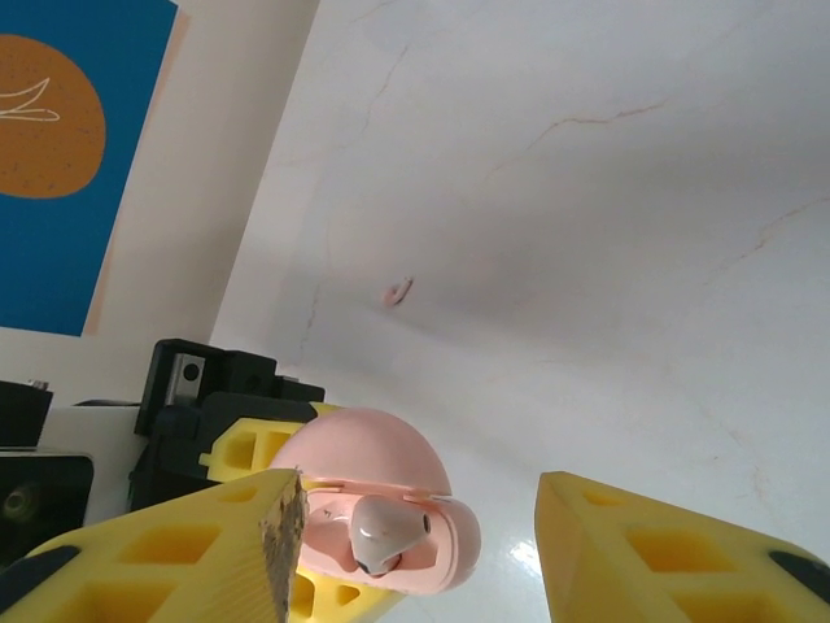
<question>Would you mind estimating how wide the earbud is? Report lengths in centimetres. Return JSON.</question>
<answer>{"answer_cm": 1.6}</answer>
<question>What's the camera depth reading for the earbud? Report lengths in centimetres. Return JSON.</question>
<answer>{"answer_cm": 10.5}</answer>
